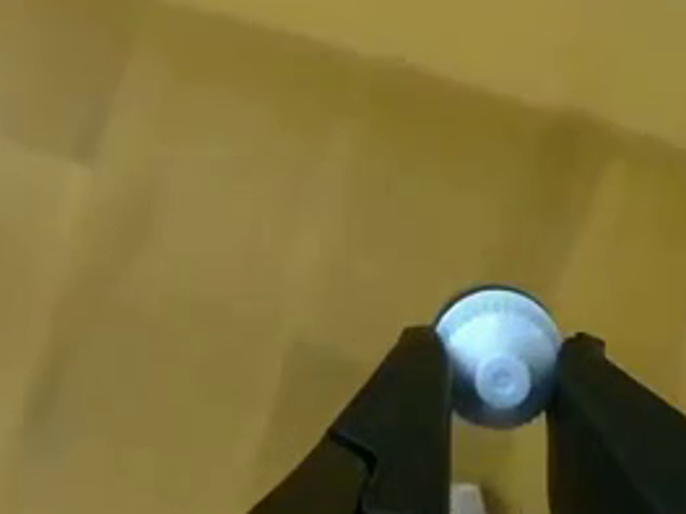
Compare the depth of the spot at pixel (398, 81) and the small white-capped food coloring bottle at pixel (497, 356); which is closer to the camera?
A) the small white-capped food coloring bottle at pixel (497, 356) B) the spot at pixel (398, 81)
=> A
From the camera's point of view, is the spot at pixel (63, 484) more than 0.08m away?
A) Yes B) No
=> A
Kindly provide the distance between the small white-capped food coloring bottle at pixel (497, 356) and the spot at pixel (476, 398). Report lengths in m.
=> 0.006m.
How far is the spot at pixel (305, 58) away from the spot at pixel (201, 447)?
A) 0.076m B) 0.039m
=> A
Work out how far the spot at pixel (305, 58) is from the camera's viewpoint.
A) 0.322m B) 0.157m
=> B
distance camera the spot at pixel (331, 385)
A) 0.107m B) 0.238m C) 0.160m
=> C
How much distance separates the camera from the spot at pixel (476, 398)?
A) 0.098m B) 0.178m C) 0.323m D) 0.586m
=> A
